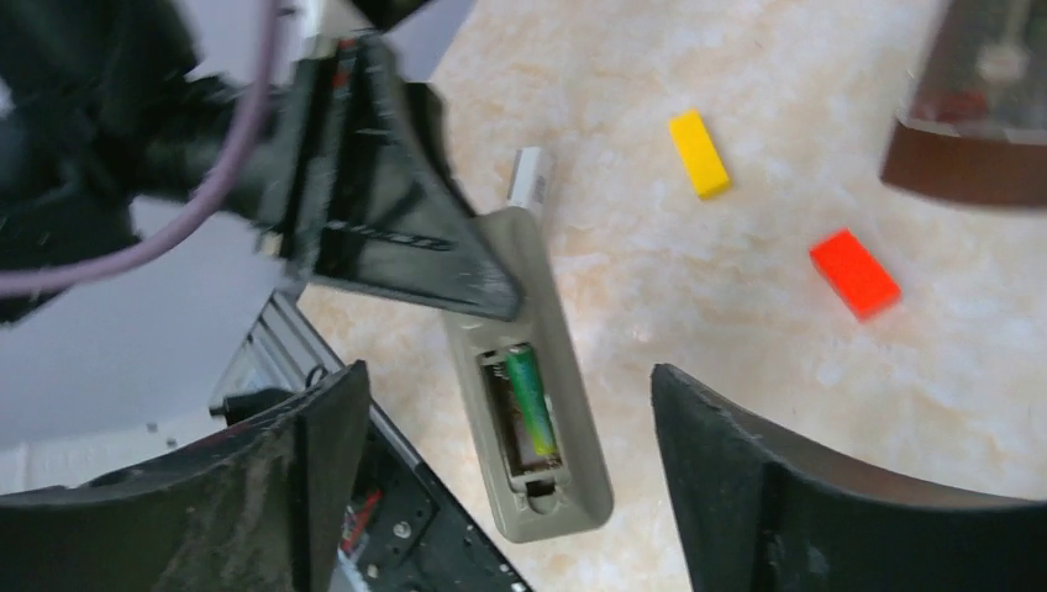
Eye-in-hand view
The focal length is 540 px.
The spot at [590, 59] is 0.0 centimetres above the work surface.
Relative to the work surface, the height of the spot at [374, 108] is 26.8 centimetres.
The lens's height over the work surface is 37.8 centimetres.
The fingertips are 25.7 centimetres off the work surface.
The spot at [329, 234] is 26.5 centimetres above the work surface.
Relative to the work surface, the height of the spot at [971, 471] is 0.0 centimetres.
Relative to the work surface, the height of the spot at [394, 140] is 26.0 centimetres.
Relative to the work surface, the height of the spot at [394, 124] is 26.4 centimetres.
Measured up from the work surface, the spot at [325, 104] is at 27.8 centimetres.
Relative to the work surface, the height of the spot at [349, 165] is 26.6 centimetres.
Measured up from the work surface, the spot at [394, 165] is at 25.5 centimetres.
